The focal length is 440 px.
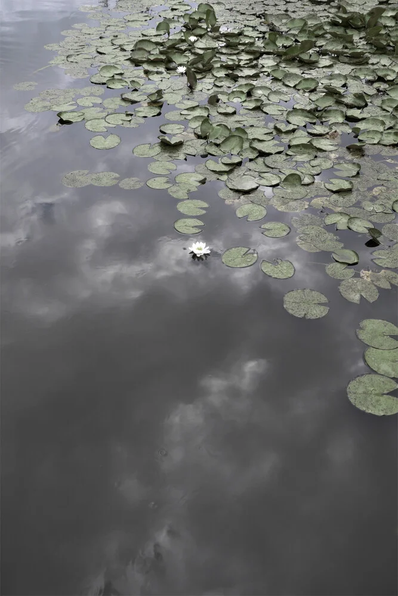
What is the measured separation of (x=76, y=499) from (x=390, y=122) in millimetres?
3850

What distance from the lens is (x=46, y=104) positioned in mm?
4258

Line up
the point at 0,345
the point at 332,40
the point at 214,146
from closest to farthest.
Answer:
the point at 0,345 < the point at 214,146 < the point at 332,40

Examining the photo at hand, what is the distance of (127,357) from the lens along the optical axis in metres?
2.08

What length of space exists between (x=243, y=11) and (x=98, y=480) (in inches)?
291

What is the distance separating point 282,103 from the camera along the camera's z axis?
14.0ft

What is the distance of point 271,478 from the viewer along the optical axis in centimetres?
166

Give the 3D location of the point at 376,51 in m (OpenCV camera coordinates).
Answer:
(2.17, -3.02, 5.40)

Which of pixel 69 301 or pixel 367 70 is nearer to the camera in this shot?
pixel 69 301

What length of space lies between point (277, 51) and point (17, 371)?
4.97m

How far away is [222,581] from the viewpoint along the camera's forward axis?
4.64ft

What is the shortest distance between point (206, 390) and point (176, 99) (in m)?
3.36

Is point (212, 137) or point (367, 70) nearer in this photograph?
point (212, 137)

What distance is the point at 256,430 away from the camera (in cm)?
181

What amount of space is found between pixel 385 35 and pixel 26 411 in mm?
6168

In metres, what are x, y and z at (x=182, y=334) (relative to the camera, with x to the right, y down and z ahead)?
(-0.08, 0.18, 2.19)

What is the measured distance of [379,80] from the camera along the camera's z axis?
471cm

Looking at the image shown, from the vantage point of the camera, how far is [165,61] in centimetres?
510

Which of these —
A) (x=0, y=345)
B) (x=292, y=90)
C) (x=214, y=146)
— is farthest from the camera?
(x=292, y=90)

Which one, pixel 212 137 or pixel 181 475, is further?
pixel 212 137

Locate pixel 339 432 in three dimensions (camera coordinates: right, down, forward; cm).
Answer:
(58, 55, 180)

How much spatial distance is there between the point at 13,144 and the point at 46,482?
2957 mm

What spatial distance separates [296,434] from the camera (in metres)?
1.80
